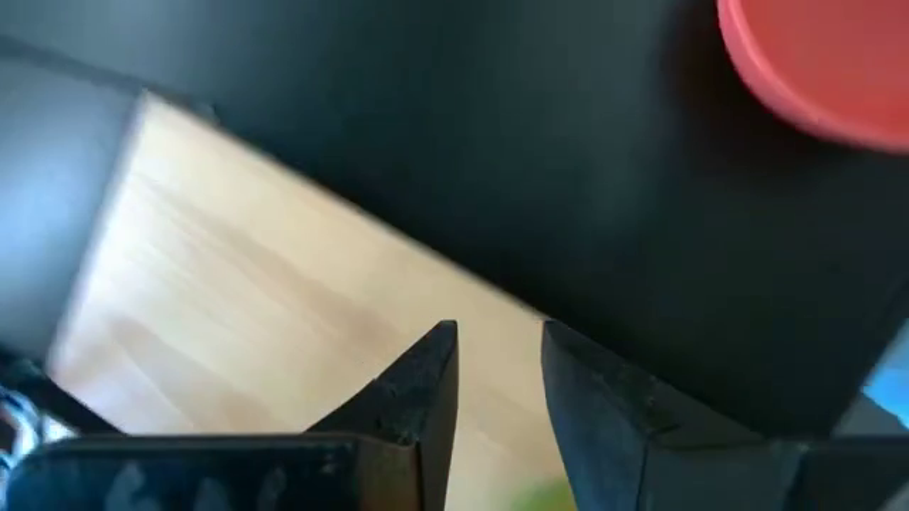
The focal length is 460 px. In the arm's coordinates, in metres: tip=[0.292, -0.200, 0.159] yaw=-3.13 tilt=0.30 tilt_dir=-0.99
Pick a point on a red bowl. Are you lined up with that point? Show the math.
Red bowl: at (825, 64)
Where the gripper would land: (523, 265)
Offset right in the picture ≈ 0.134 m
Offset up in the picture ≈ 0.095 m
Picture right, in the arm's axes = (cos(yaw), sin(yaw)) = (cos(-3.13), sin(-3.13)) = (-1.000, -0.012)
Picture up, in the arm's axes = (-sin(yaw), cos(yaw)) = (0.012, -1.000)
Move = offset right · picture right + offset up · picture up = 0.134 · (-1.000, -0.012) + 0.095 · (0.012, -1.000) = (-0.133, -0.097) m
Goal = tip + move = (0.292, -0.200) + (-0.133, -0.097) = (0.159, -0.297) m
Distance to move = √((-0.133)² + (-0.097)²) = 0.165 m
Lined up (within 0.02 m)? 0.165 ≥ 0.02, so no
